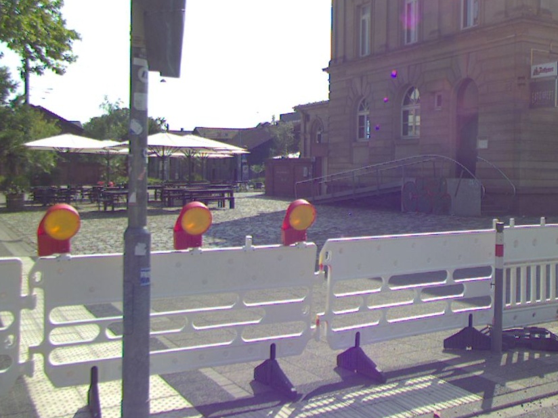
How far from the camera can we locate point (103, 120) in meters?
74.8

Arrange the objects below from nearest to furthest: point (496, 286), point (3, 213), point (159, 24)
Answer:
point (159, 24) < point (496, 286) < point (3, 213)

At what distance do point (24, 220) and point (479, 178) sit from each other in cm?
1412

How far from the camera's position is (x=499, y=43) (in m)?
20.4

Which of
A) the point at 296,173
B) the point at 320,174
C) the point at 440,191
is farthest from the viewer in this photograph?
the point at 296,173

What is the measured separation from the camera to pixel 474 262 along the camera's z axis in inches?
228

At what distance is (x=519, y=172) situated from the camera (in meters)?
19.8

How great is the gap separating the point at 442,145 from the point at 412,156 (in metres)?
1.96

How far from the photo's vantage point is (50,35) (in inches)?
1031

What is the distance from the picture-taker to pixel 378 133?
26.8 meters

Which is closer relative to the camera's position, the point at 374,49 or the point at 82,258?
the point at 82,258

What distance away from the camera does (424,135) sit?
2401 cm

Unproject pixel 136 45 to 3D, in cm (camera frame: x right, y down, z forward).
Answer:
(-82, -92, 401)

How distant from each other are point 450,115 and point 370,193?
5186 mm

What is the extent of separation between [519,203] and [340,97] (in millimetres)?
11626

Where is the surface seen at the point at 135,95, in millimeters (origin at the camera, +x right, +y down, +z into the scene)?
(-826, -642, 4036)

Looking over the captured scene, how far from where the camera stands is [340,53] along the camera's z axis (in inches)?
1161

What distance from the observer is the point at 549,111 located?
20144 mm

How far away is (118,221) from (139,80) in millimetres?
17473

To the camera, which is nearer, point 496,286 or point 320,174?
point 496,286

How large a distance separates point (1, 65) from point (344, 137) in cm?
2734

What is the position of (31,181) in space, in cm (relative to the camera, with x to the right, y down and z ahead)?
(-1209, -134, 3487)

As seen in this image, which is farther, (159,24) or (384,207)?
(384,207)
